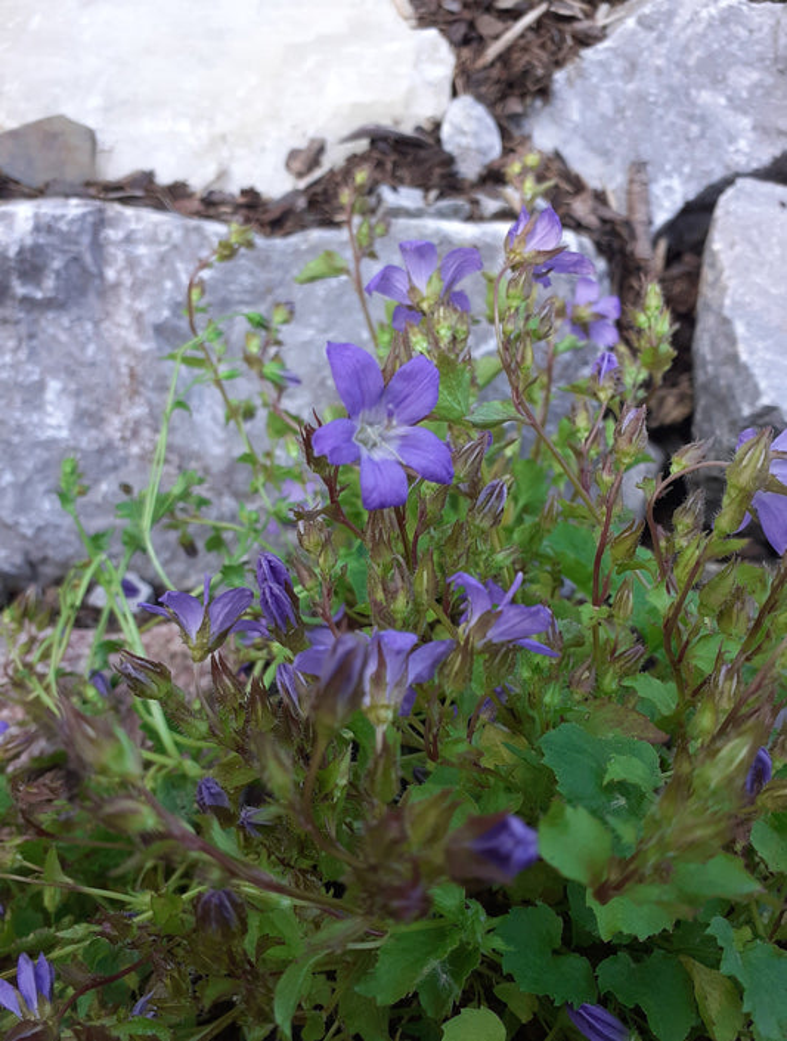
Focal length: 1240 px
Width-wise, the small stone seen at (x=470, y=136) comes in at 2.9cm.
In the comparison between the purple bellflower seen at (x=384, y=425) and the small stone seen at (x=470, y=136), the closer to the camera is the purple bellflower.
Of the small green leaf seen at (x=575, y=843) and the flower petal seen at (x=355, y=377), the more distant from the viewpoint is the flower petal.
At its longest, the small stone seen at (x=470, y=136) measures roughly 4.1cm.
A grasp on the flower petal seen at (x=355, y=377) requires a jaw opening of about 1.0cm.
